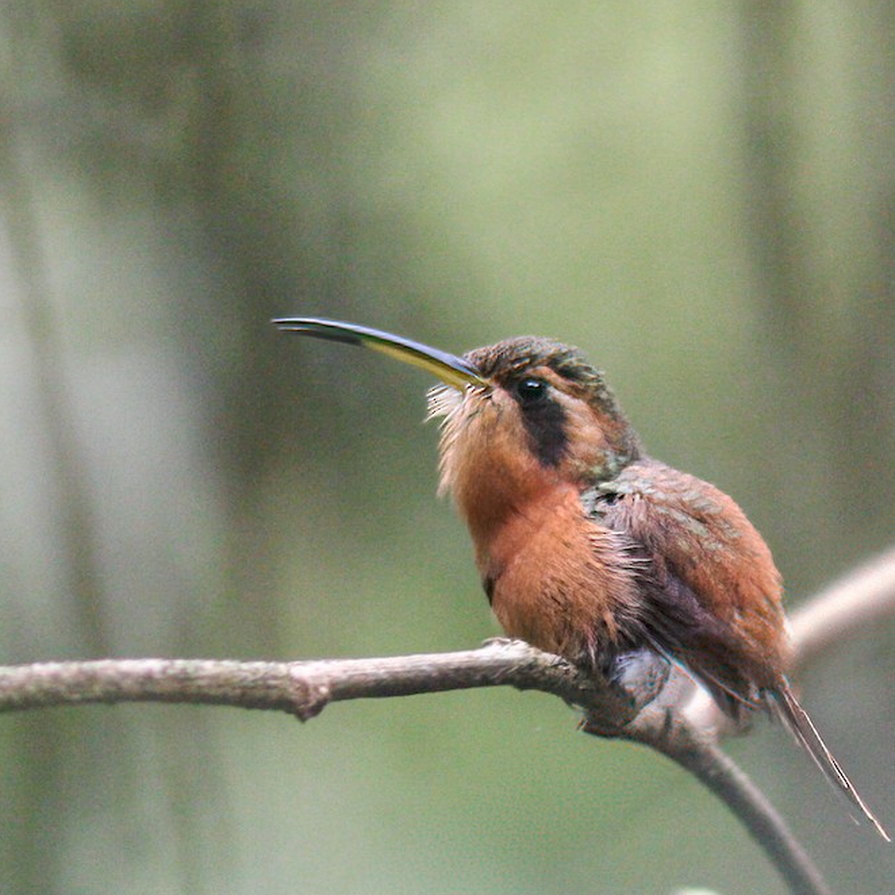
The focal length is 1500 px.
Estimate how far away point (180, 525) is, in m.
0.191
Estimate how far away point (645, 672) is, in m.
0.153
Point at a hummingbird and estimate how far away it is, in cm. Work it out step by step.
Location: (600, 531)
Edges: (294, 318), (883, 829)
Apparent span = √((883 − 294)² + (829 − 318)²) = 780 px
Real span ≈ 8.0 cm
Distance from the camera = focal length × real span / apparent span = 1500 × 8.0 / 780 = 15.4 cm
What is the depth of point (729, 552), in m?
0.153
